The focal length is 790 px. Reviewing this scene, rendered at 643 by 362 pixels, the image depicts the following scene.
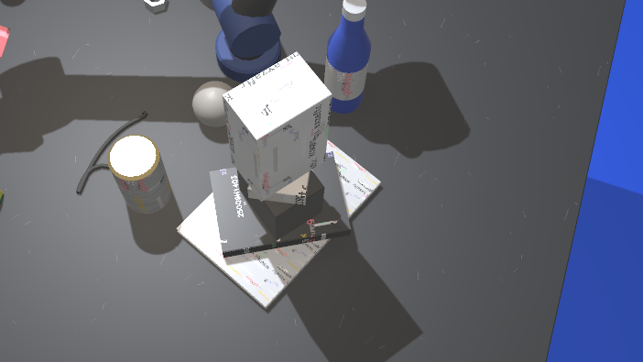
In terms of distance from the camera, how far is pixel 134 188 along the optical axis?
1.022 metres

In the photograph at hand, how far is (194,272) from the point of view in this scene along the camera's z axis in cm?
107.6

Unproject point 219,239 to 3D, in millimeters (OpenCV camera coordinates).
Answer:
(-141, 81, 1084)

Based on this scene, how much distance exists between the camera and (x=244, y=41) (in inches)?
43.49

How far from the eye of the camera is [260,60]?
46.40 inches

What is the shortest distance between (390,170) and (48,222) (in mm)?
490

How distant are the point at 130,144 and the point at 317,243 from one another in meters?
0.284

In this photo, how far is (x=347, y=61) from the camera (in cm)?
105.8

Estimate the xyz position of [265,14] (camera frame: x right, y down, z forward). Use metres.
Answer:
(-0.078, -0.231, 1.089)

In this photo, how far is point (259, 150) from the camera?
0.835 m

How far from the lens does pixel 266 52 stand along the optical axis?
1184 mm

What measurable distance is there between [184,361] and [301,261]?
7.95 inches

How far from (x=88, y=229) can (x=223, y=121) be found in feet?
0.792

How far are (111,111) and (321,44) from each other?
0.339 metres

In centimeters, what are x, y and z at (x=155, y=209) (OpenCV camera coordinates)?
(-23.1, 3.9, 109.8)

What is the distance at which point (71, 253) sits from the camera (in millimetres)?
1080

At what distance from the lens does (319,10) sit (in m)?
1.262
